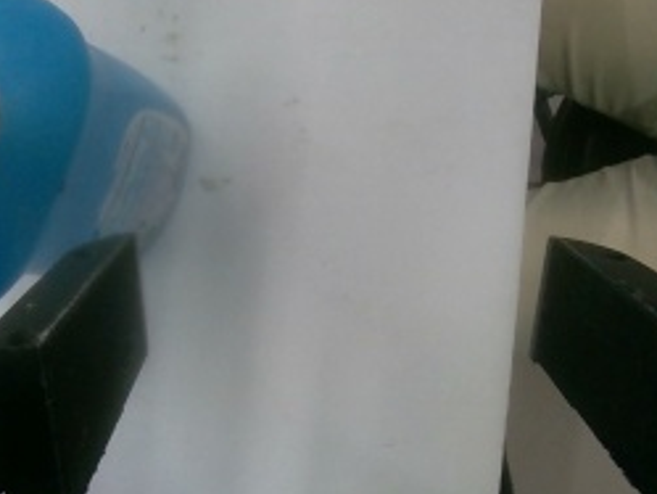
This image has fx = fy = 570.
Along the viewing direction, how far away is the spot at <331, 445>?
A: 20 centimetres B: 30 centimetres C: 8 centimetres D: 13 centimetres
B

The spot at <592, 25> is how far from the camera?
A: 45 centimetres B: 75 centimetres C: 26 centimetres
A

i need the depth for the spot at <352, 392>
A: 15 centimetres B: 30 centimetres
B

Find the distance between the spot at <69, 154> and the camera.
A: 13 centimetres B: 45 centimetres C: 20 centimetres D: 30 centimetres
A

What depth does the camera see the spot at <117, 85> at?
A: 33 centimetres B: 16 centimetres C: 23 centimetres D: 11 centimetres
B

